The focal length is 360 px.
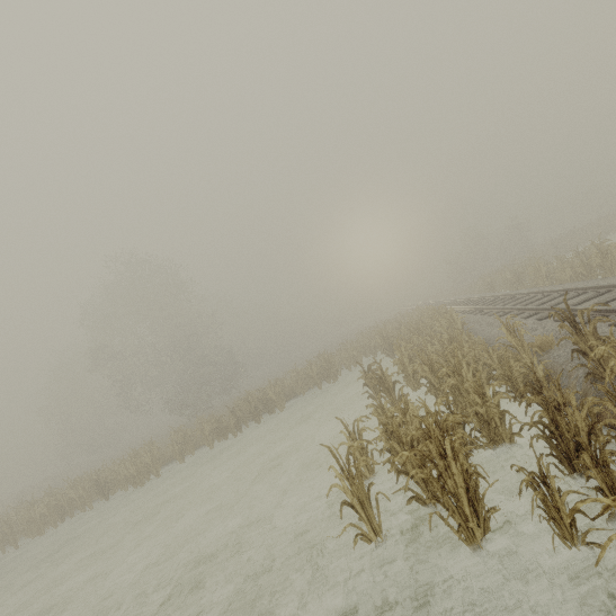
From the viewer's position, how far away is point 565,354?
26.7 ft

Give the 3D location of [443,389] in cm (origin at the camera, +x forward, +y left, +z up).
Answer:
(926, -343, -212)

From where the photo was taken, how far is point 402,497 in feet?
23.0

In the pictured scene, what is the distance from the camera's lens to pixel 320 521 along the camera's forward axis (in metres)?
7.42

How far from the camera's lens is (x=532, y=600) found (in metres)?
3.93

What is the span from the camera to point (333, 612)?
16.1 ft

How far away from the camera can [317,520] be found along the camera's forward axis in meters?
7.52

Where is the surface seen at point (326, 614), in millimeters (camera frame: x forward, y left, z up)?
(4937, -244, -4353)

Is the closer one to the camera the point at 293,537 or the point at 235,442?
the point at 293,537

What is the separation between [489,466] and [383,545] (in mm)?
2660

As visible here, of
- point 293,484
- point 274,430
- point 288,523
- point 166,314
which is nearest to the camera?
point 288,523

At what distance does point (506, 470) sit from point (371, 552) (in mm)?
2814

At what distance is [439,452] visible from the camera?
15.5ft

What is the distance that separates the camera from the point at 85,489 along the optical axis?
18.7 meters

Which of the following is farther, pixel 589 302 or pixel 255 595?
pixel 589 302

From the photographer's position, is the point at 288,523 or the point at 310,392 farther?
the point at 310,392

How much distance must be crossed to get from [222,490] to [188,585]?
204 inches

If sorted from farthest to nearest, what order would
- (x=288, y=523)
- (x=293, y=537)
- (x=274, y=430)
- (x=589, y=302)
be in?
(x=274, y=430), (x=589, y=302), (x=288, y=523), (x=293, y=537)

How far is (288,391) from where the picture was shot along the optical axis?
81.5 feet

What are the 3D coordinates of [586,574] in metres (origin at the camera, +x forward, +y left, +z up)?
(3.97, -3.06, -2.96)

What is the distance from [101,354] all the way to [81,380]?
60.0ft
